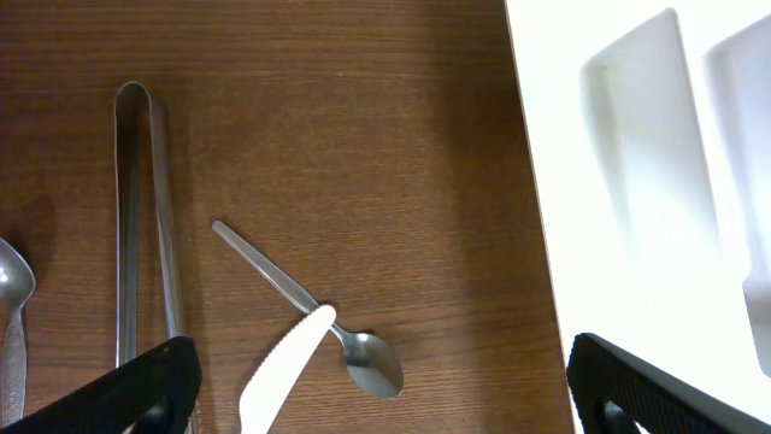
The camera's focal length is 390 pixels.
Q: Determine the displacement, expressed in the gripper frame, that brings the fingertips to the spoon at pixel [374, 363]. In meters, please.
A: 0.006 meters to the left, 0.092 meters down, 0.085 meters forward
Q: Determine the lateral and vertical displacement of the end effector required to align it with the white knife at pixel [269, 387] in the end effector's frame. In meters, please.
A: 0.065 meters to the left, 0.108 meters down
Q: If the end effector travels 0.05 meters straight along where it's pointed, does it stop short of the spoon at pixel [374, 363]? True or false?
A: True
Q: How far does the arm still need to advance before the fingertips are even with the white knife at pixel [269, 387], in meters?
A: ~0.082 meters
